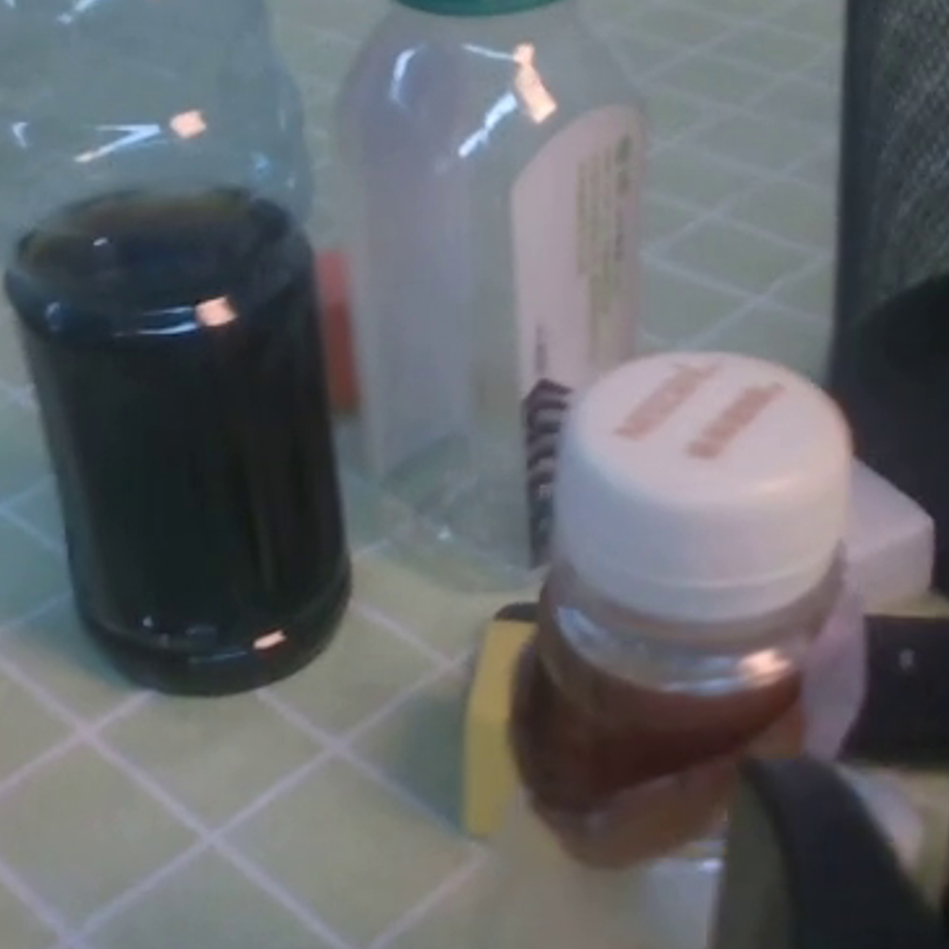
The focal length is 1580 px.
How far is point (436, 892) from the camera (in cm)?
33.3
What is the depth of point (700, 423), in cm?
17.5
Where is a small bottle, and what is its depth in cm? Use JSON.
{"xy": [494, 121], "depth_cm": 33.3}
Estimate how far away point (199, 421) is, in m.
0.338
